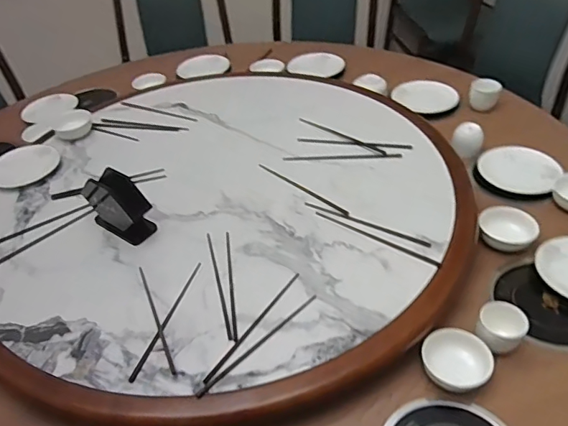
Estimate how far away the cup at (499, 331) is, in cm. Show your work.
Opposite edges: (501, 300), (501, 355)
Actual size ≈ 9.5 cm
Size in pixels = 355 − 300 = 55 px
Focal length ≈ 490 px
Depth = focal length × actual size ÷ size in pixels = 490 × 9.5 ÷ 55 = 84.6 cm
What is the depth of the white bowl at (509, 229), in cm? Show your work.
Opposite edges: (478, 229), (540, 229)
Actual size ≈ 13.3 cm
Size in pixels = 540 − 478 = 62 px
Depth = focal length × actual size ÷ size in pixels = 490 × 13.3 ÷ 62 = 105.1 cm
